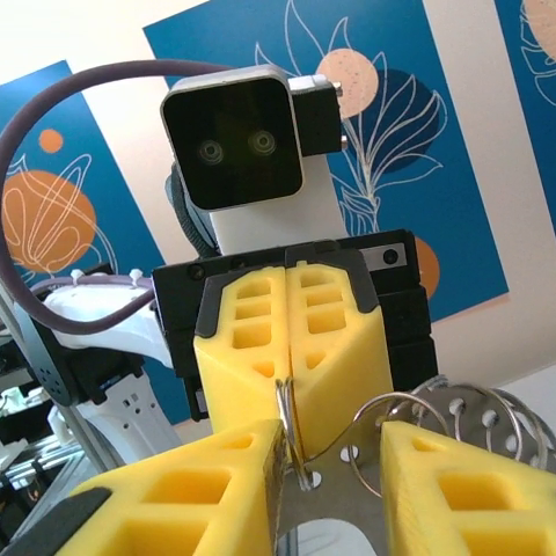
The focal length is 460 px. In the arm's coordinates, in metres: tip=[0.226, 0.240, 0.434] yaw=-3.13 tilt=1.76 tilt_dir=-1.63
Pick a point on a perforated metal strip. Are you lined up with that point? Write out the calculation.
Perforated metal strip: at (341, 487)
Where the gripper would land if lowered straight down: (342, 464)
Error right in the picture: about -0.002 m
Error up in the picture: about -0.002 m
Picture right, in the arm's axes = (cos(yaw), sin(yaw)) = (cos(-3.13), sin(-3.13)) = (-1.000, -0.012)
Picture up, in the arm's axes = (-sin(yaw), cos(yaw)) = (0.012, -1.000)
Move = error right * picture right + error up * picture up = -0.002 * (-1.000, -0.012) + (-0.002) * (0.012, -1.000) = (0.002, 0.002) m
New position = tip + move = (0.226, 0.240) + (0.002, 0.002) = (0.228, 0.242) m
Length of the move = sqrt(0.002^2 + 0.002^2) = 0.003 m
Lined up (within 0.02 m)? 0.003 < 0.02, so yes
